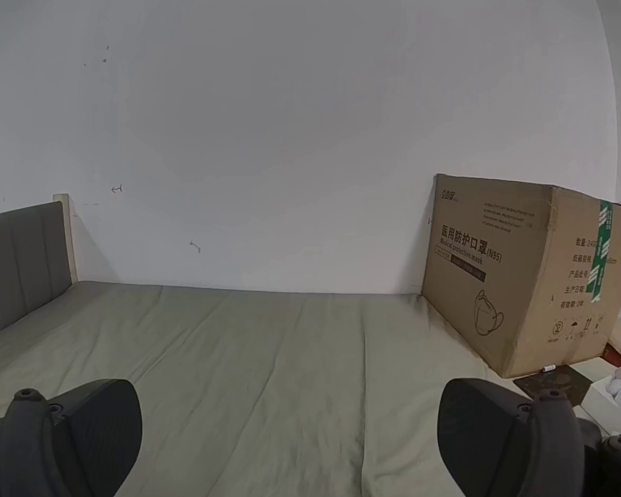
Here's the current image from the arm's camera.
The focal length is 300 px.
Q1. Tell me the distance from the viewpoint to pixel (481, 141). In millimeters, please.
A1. 1068

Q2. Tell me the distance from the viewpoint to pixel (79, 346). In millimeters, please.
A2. 621

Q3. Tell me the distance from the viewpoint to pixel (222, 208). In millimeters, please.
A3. 1069

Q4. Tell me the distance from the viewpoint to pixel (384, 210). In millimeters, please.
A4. 1125

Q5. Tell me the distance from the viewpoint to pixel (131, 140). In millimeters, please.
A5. 968

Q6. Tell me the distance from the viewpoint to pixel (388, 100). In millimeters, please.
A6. 1016

